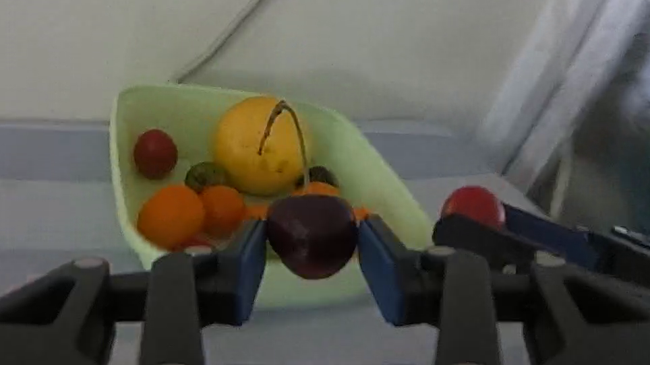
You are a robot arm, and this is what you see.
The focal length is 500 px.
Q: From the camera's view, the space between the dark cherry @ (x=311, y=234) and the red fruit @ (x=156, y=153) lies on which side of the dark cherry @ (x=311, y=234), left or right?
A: Left.
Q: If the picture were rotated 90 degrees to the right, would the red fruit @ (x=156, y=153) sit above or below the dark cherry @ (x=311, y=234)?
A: Above.
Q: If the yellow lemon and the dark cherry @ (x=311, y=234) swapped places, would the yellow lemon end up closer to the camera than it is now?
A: Yes.
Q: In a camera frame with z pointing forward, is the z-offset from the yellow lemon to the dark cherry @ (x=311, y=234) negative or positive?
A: Negative.
